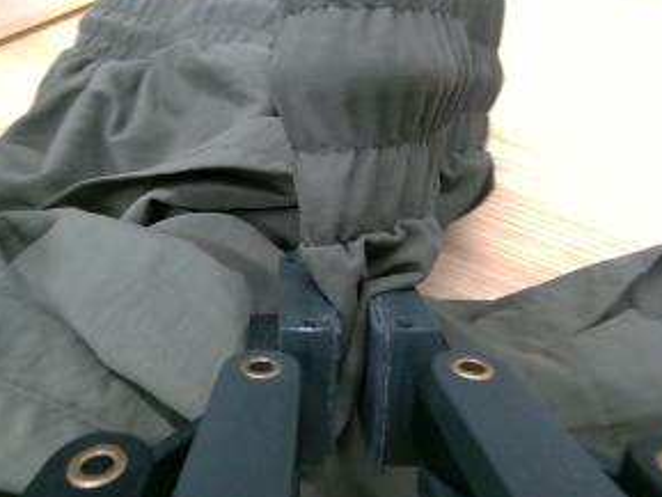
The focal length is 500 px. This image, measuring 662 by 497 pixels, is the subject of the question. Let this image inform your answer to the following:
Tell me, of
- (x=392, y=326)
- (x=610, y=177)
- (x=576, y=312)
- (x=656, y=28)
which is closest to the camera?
(x=392, y=326)

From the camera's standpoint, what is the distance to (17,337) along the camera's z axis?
12.9 centimetres

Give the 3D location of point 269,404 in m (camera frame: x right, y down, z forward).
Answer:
(-0.008, 0.020, 0.062)

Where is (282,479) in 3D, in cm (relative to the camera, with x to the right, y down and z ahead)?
(-0.5, 2.4, 5.1)

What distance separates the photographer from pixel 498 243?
0.185 m

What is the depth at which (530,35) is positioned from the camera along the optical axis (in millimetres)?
253

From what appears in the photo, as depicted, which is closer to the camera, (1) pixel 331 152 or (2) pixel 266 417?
(2) pixel 266 417

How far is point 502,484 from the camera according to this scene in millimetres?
52

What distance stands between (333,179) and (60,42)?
0.279m

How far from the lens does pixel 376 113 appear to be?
90 millimetres

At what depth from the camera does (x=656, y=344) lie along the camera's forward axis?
13.5cm

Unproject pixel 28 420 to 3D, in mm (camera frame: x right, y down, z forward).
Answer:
(-70, 40, 109)

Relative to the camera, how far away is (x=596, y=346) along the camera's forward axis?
13.6 centimetres

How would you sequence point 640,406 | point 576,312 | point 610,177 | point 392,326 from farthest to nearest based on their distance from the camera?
point 610,177
point 576,312
point 640,406
point 392,326

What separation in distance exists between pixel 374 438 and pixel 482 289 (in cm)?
10.4

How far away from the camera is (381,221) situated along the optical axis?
0.099 m

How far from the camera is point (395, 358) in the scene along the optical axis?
79mm

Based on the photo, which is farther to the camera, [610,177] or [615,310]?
[610,177]

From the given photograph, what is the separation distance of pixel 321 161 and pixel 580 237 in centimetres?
12.9

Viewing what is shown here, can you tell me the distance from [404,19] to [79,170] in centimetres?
16.8

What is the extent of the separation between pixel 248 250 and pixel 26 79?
0.715 feet

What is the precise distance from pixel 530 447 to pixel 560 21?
0.848ft

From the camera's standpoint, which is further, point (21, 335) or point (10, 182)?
point (10, 182)
